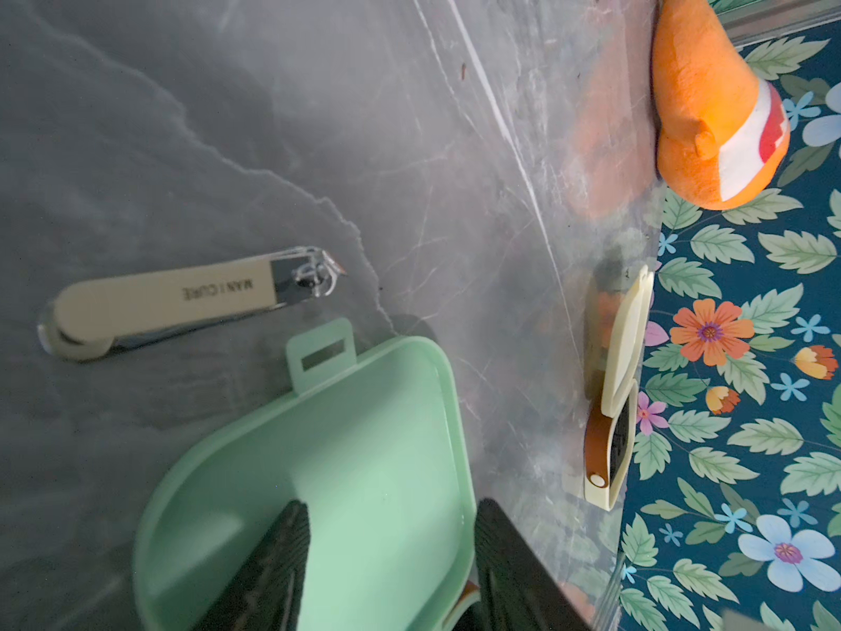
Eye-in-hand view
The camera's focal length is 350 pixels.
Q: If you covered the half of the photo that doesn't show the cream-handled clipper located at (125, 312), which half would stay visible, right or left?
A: left
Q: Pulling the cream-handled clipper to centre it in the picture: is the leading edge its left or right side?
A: right
